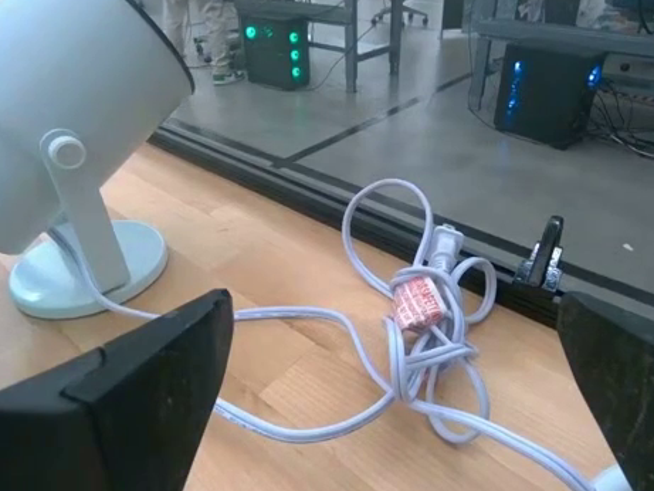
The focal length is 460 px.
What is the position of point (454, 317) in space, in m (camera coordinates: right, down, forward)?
(0.065, 0.036, 0.230)

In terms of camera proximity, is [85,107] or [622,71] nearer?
[85,107]

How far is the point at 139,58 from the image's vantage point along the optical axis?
0.265 m

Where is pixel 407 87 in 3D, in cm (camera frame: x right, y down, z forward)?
(58.0, -112.8, 327.1)

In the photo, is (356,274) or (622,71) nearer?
(356,274)

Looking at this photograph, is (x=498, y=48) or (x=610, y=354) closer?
(x=610, y=354)

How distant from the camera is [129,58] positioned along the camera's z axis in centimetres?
26.2

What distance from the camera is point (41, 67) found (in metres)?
0.244

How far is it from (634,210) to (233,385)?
2.199 m

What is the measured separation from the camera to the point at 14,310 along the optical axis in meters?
0.310

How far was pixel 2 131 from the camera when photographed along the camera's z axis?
0.241 m

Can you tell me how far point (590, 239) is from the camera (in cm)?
178.7

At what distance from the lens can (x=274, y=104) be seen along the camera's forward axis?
3.168 meters

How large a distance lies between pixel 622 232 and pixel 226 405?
2018 mm

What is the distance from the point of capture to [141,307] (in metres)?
0.310

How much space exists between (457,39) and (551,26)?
110.4cm

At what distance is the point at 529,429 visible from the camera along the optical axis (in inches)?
8.72

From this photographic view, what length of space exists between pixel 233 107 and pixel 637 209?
2.474 metres

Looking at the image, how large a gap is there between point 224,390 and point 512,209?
1.964 m

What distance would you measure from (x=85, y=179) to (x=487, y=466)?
261mm

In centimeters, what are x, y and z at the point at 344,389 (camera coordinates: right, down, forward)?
(0.9, 7.7, 24.6)

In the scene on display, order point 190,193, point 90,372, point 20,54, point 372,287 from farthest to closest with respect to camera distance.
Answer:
1. point 190,193
2. point 372,287
3. point 20,54
4. point 90,372

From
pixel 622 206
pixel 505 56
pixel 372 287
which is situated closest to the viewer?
pixel 372 287
